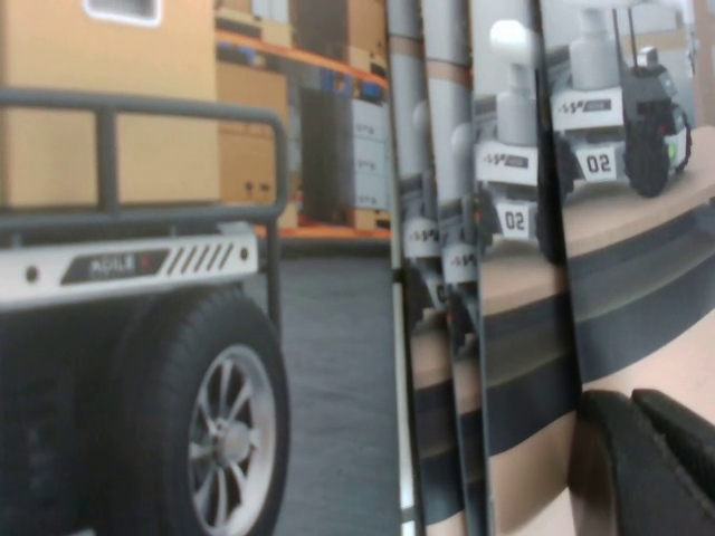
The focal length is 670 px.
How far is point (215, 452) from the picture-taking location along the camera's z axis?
8.1 cm

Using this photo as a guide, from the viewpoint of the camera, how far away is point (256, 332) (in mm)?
85

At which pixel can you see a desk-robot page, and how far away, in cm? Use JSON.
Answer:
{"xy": [504, 223], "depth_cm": 11.1}

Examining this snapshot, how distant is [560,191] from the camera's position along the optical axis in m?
0.12

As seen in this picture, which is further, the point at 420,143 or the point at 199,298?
the point at 420,143

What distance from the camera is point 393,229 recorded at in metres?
0.10

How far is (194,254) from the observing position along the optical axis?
0.08m

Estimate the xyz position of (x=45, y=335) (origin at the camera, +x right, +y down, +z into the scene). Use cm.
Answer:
(-3.2, 0.6, 7.0)

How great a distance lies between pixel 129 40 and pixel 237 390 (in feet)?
0.14

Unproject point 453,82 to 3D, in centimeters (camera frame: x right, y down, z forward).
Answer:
(1.6, -3.1, 10.8)

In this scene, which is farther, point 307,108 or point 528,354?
point 528,354

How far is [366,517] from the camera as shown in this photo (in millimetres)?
97

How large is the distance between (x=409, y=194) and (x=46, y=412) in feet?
0.20

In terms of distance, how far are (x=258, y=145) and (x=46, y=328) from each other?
3.4 cm

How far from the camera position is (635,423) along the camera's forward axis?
0.11 m

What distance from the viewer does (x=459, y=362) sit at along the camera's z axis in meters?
0.11

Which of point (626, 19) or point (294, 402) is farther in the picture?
point (626, 19)
